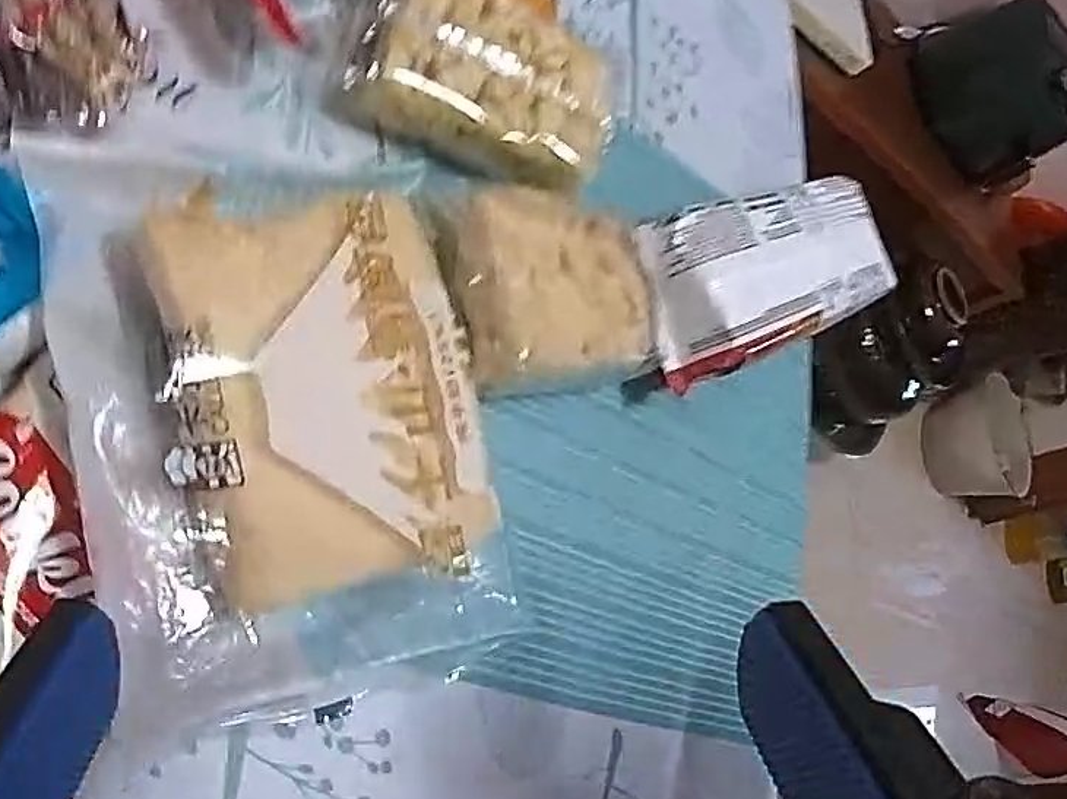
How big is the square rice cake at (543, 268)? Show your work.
Actual size ≈ 6.7 cm
Edges: (533, 191), (558, 383)
Size in pixels = sqrt((558 - 533)^2 + (383 - 191)^2) = 194 px
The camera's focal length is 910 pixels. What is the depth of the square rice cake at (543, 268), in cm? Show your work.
Depth = focal length * actual size / size in pixels = 910 * 6.7 / 194 = 31.4 cm
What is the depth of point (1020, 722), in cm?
73.4
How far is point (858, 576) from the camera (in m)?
1.511
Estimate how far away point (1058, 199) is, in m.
1.527
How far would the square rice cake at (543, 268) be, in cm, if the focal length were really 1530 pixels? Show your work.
Depth = focal length * actual size / size in pixels = 1530 * 6.7 / 194 = 52.8 cm
